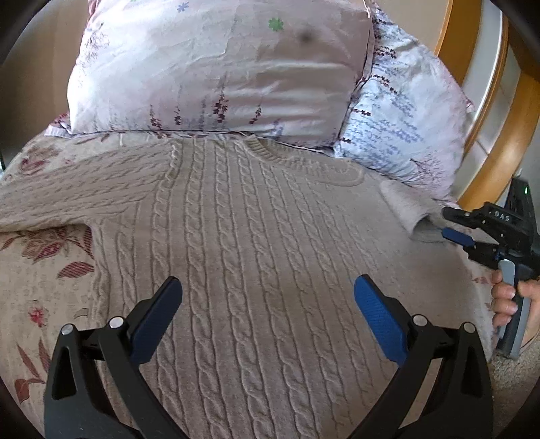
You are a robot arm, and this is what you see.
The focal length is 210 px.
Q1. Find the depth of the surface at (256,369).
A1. approximately 10.6 cm

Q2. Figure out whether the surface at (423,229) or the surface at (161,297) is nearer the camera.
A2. the surface at (161,297)

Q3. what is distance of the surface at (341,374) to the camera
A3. approximately 11.2 cm

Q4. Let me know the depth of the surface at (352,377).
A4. approximately 11.1 cm

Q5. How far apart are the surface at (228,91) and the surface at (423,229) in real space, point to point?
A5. approximately 36.3 cm

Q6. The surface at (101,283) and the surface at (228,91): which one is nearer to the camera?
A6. the surface at (101,283)

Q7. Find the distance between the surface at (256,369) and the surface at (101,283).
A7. approximately 12.5 cm

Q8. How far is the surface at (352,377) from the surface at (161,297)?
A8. approximately 14.0 cm

